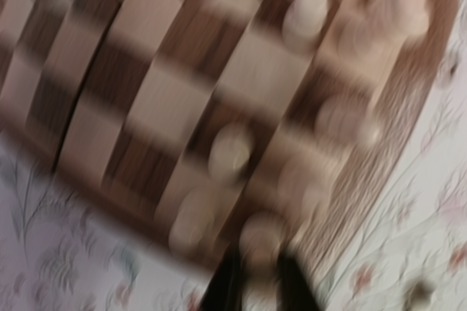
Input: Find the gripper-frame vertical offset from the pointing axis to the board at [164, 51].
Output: About 65 mm up.
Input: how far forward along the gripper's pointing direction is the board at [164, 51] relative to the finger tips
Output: Roughly 50 mm.
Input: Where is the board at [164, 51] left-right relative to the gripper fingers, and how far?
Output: 41 mm left, more or less.
